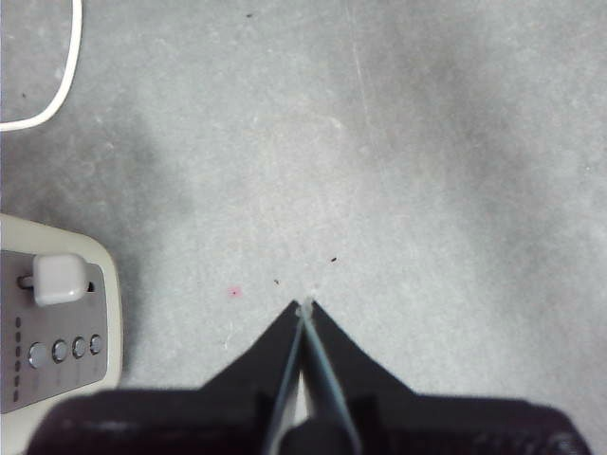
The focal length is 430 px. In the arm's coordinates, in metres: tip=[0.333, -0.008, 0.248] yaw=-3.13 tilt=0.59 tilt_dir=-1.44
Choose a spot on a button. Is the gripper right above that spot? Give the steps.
Button: at (60, 277)
Going straight down, the gripper lands at: (329, 317)
Gap right in the picture ≈ -0.145 m
Gap up in the picture ≈ 0.018 m
Picture right, in the arm's axes = (cos(yaw), sin(yaw)) = (cos(-3.13), sin(-3.13)) = (-1.000, -0.012)
Picture up, in the arm's axes = (-sin(yaw), cos(yaw)) = (0.012, -1.000)
Move = gap right · picture right + gap up · picture up = -0.145 · (-1.000, -0.012) + 0.018 · (0.012, -1.000) = (0.145, -0.016) m
Target = tip + move = (0.333, -0.008) + (0.145, -0.016) = (0.478, -0.024) m
Distance to move = √(0.145² + (-0.016)²) = 0.146 m
Lined up (within 0.02 m)? 0.146 ≥ 0.02, so no
